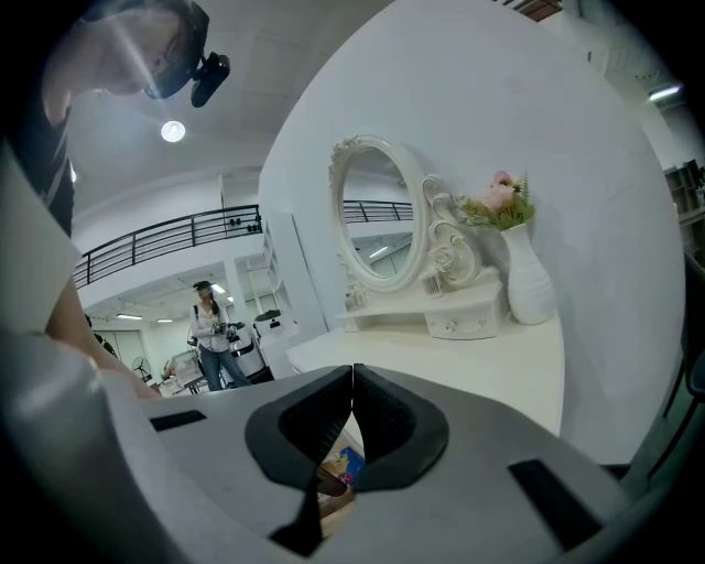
[request] Estimate depth: the point at (246, 288). No need to be exact. Say it as you would aloud.
[reply] Twelve feet
[request] How far off is the point at (198, 273) from the point at (473, 389)? No need to be exact. Say it as you would aloud.
[reply] Fourteen feet
[request] Which is nearer in depth, the point at (198, 273) or the point at (286, 230)?
[reply] The point at (286, 230)
[request] Which object, the point at (343, 289) or the point at (473, 389), has more distance to the camera?
[reply] The point at (343, 289)
[request] distance camera the point at (224, 256)
No need to be exact. Say it as you would aloud.
[reply] Nine feet
[request] Can you tell how far the point at (259, 148) is from the camera? No need to be exact. Say it as you would aloud.
[reply] Ten feet
